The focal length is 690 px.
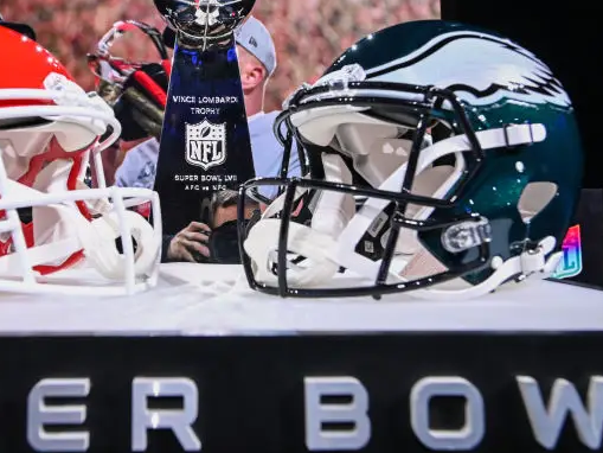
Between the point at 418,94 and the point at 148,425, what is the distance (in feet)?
2.58

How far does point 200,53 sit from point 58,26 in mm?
1198

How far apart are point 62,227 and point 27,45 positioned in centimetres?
38

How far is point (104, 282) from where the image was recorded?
130 centimetres

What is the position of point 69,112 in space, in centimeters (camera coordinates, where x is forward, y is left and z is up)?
(123, 43, 21)

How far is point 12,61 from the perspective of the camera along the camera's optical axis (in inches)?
48.7

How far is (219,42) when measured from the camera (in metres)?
2.57

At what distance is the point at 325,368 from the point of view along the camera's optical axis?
729mm

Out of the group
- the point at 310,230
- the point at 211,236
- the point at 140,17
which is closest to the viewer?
the point at 310,230

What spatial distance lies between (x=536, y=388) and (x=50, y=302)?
0.71m

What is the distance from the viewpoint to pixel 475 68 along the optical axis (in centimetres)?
130

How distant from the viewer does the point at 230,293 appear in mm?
1242

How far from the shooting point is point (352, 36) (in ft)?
11.7

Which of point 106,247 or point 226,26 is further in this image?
point 226,26

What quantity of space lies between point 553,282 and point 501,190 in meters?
0.49

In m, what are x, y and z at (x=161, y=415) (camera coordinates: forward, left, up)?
(0.69, 0.14, -0.19)

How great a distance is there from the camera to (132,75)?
9.39ft

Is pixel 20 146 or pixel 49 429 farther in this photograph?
pixel 20 146

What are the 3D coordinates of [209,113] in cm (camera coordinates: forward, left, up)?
(254, 35, 43)

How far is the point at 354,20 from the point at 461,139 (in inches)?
98.7

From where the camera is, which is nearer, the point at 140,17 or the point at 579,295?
the point at 579,295

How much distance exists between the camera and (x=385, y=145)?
61.7 inches

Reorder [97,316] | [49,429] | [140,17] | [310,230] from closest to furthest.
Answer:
[49,429] → [97,316] → [310,230] → [140,17]
